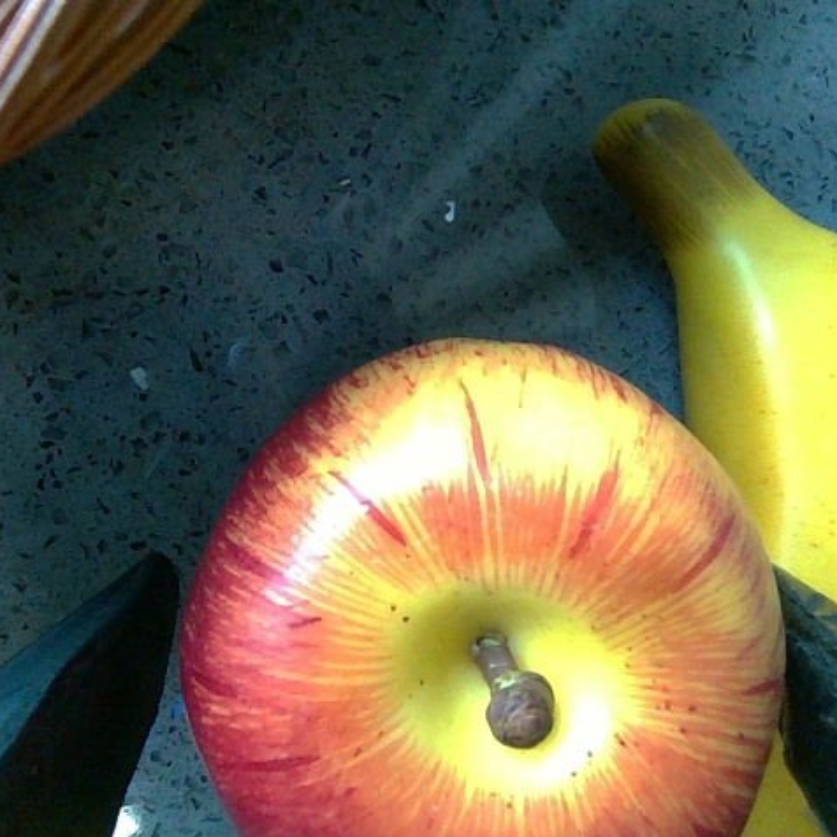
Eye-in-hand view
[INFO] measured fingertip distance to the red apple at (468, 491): 4 cm.
